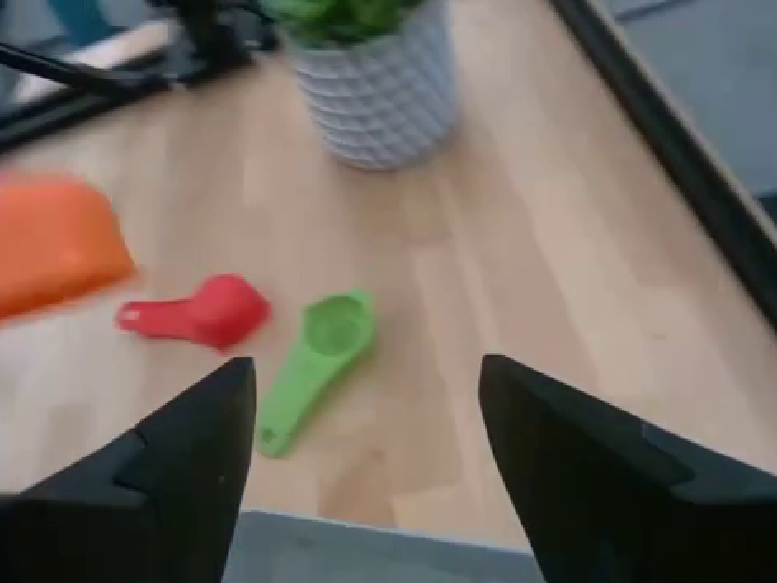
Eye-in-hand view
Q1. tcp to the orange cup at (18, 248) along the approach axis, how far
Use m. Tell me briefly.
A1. 0.080 metres ahead.

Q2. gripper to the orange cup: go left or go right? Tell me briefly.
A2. The orange cup? left.

